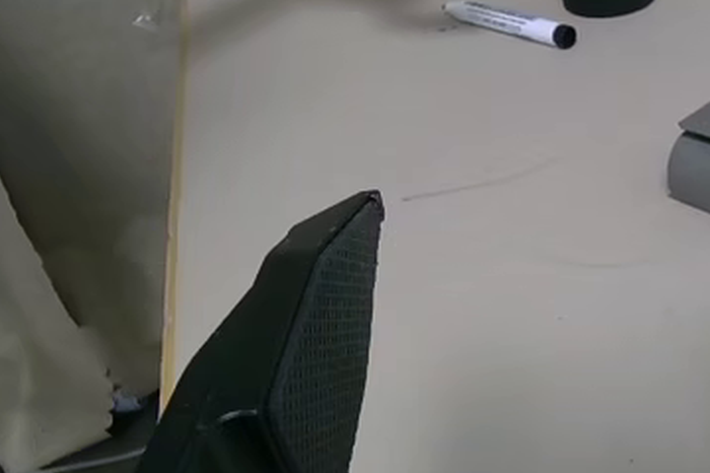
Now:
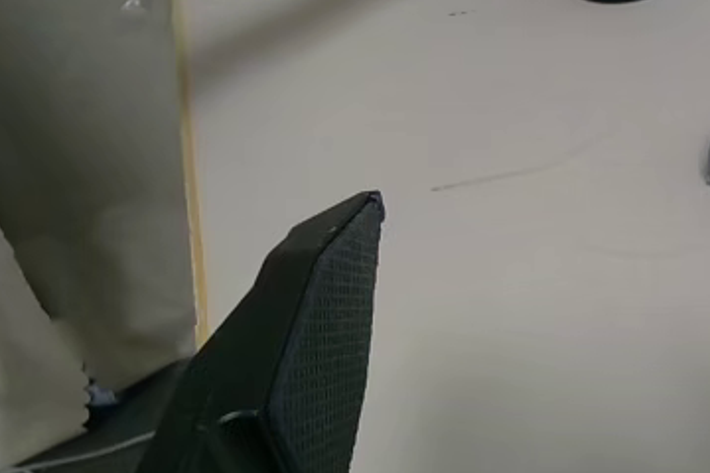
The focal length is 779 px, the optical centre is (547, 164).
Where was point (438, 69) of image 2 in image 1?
[422, 83]
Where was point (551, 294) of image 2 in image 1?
[500, 303]
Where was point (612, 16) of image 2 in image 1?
[599, 32]
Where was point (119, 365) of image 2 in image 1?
[142, 372]
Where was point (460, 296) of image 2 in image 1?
[413, 304]
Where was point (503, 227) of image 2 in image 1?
[464, 237]
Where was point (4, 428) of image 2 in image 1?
[31, 432]
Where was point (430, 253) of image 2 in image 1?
[390, 262]
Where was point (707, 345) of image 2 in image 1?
[645, 356]
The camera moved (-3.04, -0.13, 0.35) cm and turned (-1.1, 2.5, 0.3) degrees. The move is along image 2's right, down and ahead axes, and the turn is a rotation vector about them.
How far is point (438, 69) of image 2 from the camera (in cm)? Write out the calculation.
Match in image 1: (422, 83)
Lens distortion: small
Without the rotation = (422, 83) rotated by (1.1, -2.5, -0.3) degrees = (386, 68)
Parallax in x = 386 - 438 = -52 px
Pixels from centre = 386 - 547 = -161 px
Depth = (focal length * move right - pixels from centre * move ahead) / parallax = (779 * (-3.04) - (-161) * 0.35) / (-52) = (-2368.16 - (-56.35)) / (-52) = -2311.81 / (-52) = 44.5 cm
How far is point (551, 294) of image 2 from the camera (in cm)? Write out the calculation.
Match in image 1: (500, 303)
Lens distortion: small
Without the rotation = (500, 303) rotated by (1.1, -2.5, -0.3) degrees = (467, 288)
Parallax in x = 467 - 551 = -84 px
Pixels from centre = 467 - 547 = -80 px
Depth = (focal length * move right - pixels from centre * move ahead) / parallax = (779 * (-3.04) - (-80) * 0.35) / (-84) = (-2368.16 - (-28)) / (-84) = -2340.16 / (-84) = 27.9 cm
